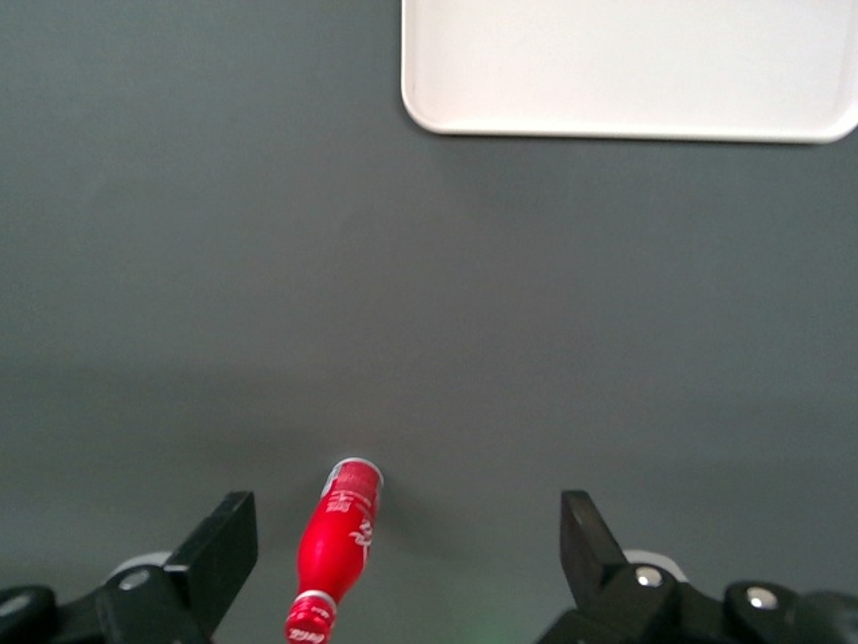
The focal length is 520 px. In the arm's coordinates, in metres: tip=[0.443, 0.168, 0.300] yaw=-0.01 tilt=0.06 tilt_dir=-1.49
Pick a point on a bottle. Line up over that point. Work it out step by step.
Bottle: pixel (338, 548)
Spot straight below the gripper: (423, 320)
Gap right in the picture ≈ -0.062 m
Gap up in the picture ≈ -0.144 m
Picture right, in the arm's axes = (cos(yaw), sin(yaw)) = (cos(-0.01), sin(-0.01)) = (1.000, -0.010)
Picture up, in the arm's axes = (-sin(yaw), cos(yaw)) = (0.010, 1.000)
Move = gap right × picture right + gap up × picture up = -0.062 × (1.000, -0.010) + (-0.144) × (0.010, 1.000) = (-0.063, -0.143) m
Goal = tip + move = (0.443, 0.168) + (-0.063, -0.143) = (0.380, 0.025) m
Distance to move = √((-0.063)² + (-0.143)²) = 0.156 m
Lined up to begin with (within 0.02 m)? 0.156 ≥ 0.02, so no
